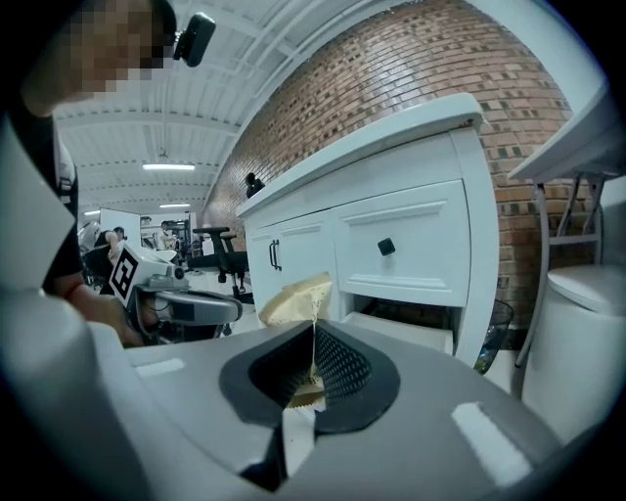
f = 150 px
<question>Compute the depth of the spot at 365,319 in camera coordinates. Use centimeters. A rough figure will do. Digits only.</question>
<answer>37</answer>
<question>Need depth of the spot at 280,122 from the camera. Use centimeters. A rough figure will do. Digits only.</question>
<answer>118</answer>
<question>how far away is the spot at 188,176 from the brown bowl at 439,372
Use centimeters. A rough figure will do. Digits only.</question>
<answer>No brown bowl visible</answer>
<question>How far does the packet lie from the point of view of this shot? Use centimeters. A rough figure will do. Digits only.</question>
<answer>12</answer>
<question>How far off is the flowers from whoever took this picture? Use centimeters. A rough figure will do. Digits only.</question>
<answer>Not visible</answer>
